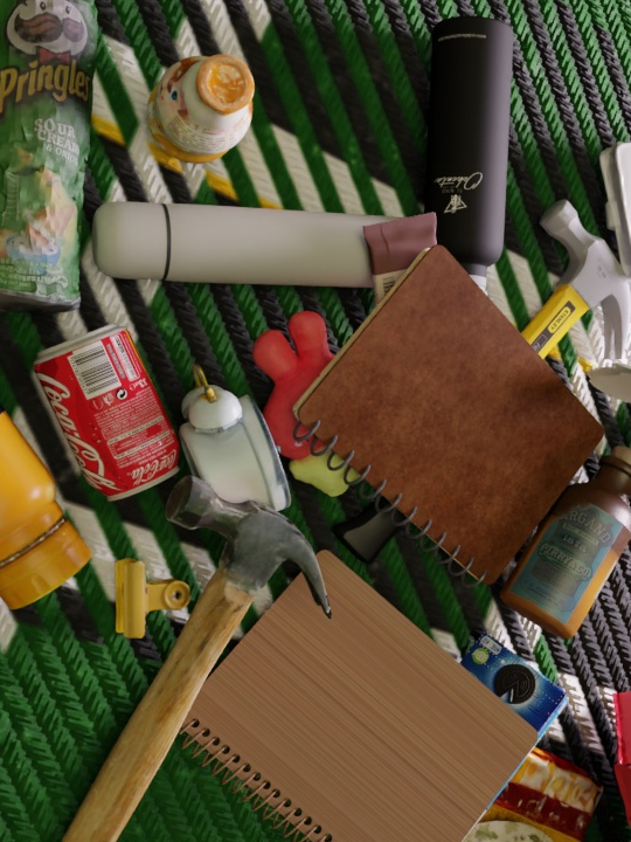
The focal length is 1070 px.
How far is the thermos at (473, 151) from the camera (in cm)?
80.8
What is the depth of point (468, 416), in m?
0.779
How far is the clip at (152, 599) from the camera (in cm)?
73.4
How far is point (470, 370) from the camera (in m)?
0.828
